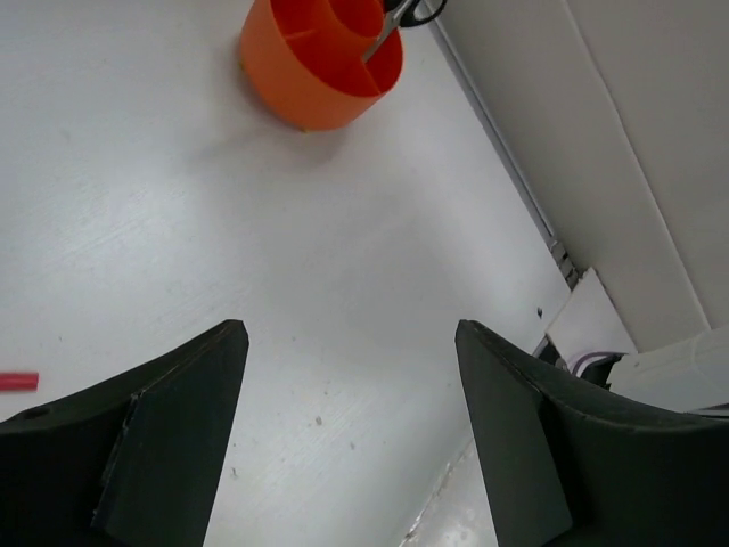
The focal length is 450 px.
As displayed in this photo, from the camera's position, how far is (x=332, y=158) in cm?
49.6

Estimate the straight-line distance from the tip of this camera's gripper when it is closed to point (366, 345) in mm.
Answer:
331

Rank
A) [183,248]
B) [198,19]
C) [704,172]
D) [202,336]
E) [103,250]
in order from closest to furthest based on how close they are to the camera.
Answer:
[202,336] < [103,250] < [183,248] < [198,19] < [704,172]

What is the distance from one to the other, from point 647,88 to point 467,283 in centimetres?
34.4

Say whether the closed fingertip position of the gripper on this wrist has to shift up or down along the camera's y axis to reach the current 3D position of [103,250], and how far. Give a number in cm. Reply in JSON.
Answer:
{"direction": "up", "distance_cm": 4.0}

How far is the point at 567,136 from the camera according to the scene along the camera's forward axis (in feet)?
2.189

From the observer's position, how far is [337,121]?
451 mm

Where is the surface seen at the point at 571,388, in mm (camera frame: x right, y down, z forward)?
(40, 21, 87)

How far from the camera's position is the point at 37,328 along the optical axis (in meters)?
0.318

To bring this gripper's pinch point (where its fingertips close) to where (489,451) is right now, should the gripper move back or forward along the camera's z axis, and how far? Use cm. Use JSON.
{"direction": "back", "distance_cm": 3.6}

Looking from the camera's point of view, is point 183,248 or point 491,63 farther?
point 491,63

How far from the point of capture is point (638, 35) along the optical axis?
0.550 metres

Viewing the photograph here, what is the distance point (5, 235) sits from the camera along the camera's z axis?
0.317 meters

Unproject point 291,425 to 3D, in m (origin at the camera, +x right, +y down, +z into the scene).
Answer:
(-0.071, 0.135, 0.413)

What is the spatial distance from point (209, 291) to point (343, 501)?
9.39 inches

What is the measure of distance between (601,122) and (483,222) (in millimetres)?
222

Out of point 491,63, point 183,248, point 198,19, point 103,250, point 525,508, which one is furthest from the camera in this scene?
point 491,63

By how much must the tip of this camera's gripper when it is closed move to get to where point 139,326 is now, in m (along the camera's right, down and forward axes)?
(-0.178, 0.021, 0.206)

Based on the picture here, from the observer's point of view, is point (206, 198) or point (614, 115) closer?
point (206, 198)

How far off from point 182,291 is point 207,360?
291mm

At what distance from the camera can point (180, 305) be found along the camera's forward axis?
0.377 meters

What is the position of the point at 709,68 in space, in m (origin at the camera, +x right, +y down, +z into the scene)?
(0.407, -0.251, 0.526)

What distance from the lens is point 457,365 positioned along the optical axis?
0.548 m

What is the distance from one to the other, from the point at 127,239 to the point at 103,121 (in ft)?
0.336

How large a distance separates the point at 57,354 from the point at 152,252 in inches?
4.05

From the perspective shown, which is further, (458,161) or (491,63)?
(491,63)

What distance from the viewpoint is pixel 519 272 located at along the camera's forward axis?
654 mm
